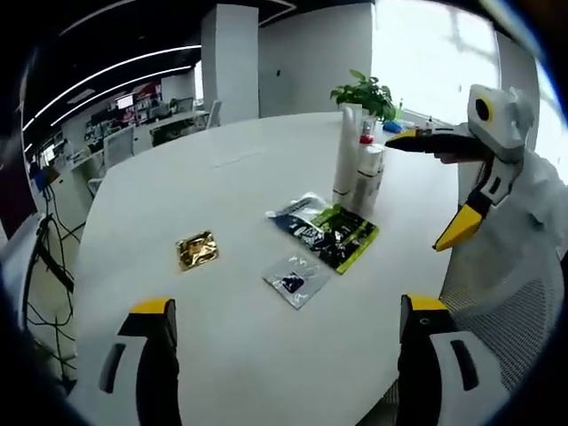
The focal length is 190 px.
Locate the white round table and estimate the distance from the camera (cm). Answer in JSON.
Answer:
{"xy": [177, 186], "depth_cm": 41.9}

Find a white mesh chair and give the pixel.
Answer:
[515, 310]

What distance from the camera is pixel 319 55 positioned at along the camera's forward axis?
2146 millimetres

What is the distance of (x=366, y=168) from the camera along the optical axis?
0.27 m

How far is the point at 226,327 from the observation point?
0.568 ft

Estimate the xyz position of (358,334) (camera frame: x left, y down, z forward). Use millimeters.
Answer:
(-77, 133, 164)

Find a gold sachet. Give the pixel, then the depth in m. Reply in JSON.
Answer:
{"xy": [196, 249], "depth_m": 0.261}

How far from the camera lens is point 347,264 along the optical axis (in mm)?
242

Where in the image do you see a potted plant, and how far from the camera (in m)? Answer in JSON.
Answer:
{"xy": [367, 92], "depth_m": 0.794}

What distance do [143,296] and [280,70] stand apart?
3735mm

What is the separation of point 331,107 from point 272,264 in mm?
2900

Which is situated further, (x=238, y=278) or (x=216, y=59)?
(x=216, y=59)

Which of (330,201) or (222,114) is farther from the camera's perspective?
(222,114)

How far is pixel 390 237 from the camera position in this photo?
27.9cm

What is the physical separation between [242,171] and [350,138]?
29.8cm

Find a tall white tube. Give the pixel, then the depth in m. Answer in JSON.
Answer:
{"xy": [347, 151], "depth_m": 0.273}

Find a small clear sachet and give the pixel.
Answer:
(296, 280)

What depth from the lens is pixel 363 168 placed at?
0.905 ft

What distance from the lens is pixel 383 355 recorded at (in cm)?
13.8

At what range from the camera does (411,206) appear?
349mm

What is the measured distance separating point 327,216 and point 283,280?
142 millimetres

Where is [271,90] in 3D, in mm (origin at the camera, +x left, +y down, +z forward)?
(320, -2360, 3077)

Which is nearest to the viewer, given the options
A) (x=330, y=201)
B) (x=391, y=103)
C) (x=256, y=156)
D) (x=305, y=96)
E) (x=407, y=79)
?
(x=330, y=201)
